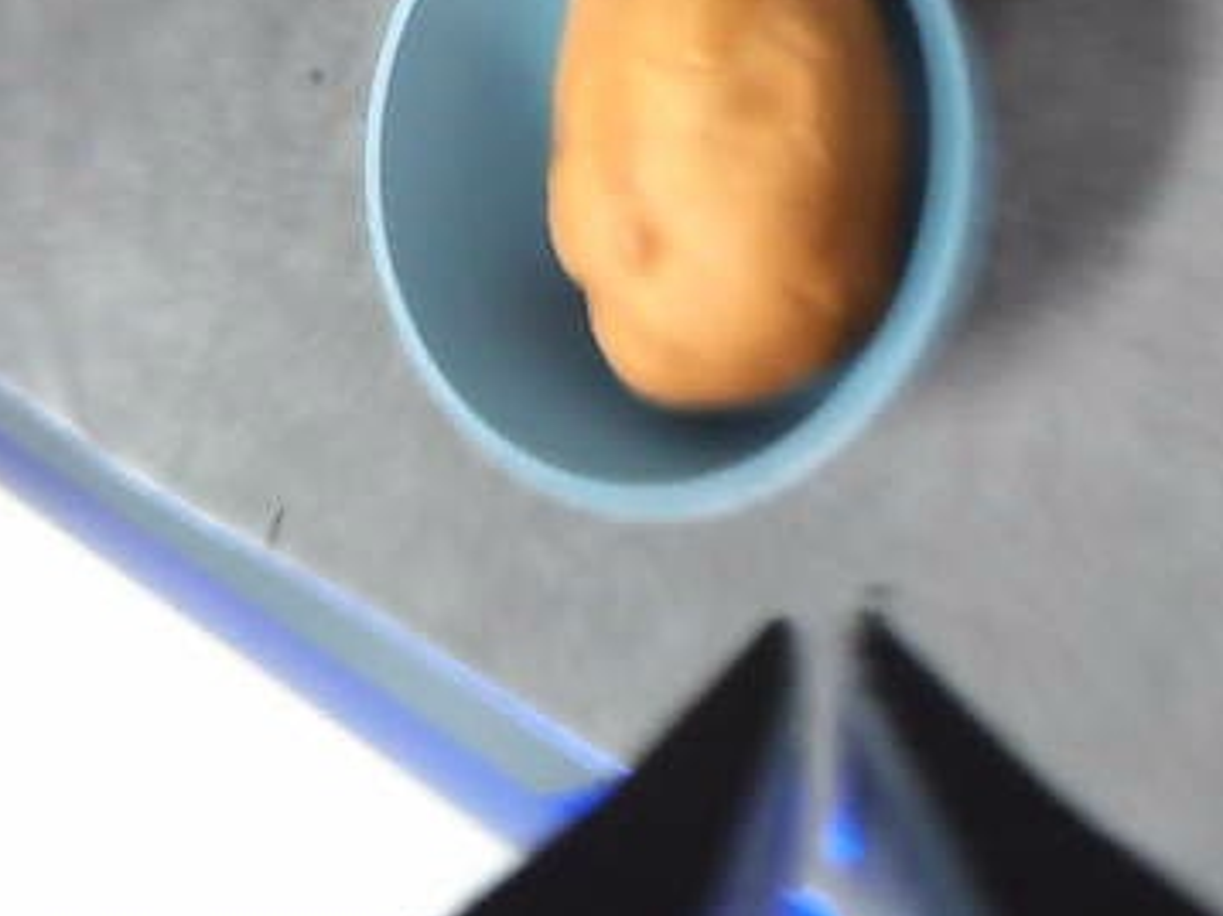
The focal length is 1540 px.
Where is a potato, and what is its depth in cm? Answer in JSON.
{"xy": [732, 138], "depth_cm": 25.1}
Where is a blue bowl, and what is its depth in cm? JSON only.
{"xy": [452, 193], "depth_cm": 29.5}
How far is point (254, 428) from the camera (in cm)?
37.7
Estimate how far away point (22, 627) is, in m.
0.421
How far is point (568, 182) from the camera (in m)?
0.267
